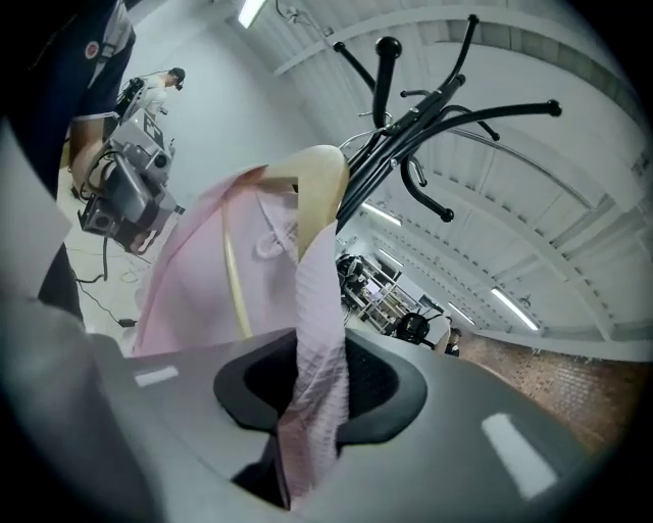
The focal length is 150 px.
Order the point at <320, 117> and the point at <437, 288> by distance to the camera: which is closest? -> the point at <320, 117>
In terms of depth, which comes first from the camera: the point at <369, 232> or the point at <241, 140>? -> the point at <241, 140>
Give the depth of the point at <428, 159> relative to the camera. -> around 1.59 m
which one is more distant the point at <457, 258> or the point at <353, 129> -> the point at <457, 258>
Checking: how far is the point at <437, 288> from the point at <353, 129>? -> around 4.72 m
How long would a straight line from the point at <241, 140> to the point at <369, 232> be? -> around 3.90 m
